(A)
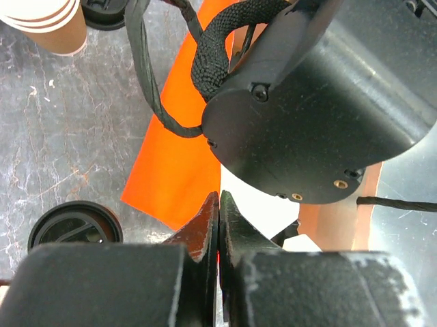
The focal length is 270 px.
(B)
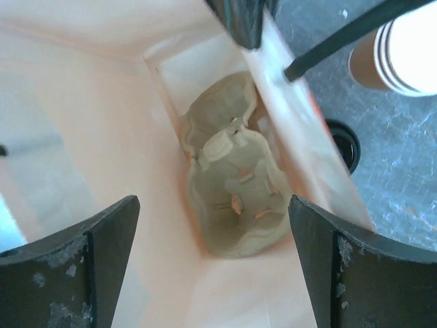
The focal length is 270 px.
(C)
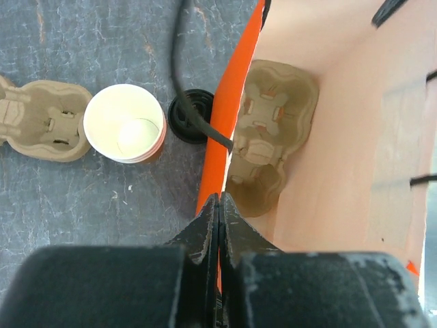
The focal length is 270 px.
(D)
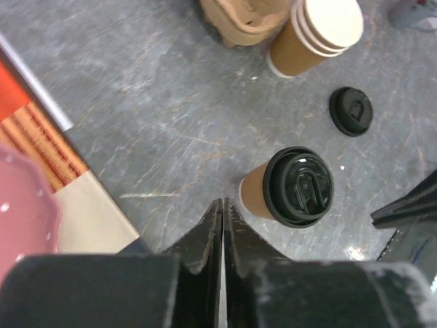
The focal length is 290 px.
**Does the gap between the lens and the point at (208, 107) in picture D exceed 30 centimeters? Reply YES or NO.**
YES.

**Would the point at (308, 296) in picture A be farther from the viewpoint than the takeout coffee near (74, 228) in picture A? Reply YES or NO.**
NO.

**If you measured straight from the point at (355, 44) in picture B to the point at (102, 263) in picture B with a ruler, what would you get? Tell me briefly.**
They're about 36.3 centimeters apart.

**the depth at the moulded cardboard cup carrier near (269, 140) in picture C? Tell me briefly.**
It's roughly 33.0 centimeters from the lens.

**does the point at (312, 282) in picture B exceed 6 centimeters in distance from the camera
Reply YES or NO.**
YES.

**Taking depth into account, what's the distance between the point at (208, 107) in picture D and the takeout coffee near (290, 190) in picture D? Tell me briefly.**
Estimated: 17.0 centimeters.

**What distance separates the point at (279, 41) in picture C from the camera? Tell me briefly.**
Approximately 24.8 centimeters.

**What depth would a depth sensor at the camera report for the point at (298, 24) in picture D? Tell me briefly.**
The depth is 35.2 centimeters.

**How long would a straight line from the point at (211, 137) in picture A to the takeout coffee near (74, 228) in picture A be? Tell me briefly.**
I get 22.4 centimeters.

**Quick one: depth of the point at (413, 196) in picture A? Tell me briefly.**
The camera is 49.2 centimeters from the point at (413, 196) in picture A.

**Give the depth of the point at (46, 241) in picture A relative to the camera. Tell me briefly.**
Looks like 25.9 centimeters.

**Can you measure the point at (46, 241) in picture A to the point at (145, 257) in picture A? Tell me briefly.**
My estimate is 28.5 centimeters.

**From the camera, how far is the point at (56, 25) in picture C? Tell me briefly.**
43.2 centimeters, roughly.

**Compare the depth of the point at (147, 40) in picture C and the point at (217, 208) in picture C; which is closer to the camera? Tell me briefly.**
That would be the point at (217, 208) in picture C.

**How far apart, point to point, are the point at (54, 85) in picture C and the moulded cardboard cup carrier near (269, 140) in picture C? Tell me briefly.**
roughly 29.5 centimeters

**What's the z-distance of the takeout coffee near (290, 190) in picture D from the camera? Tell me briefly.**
Depth: 29.3 centimeters.

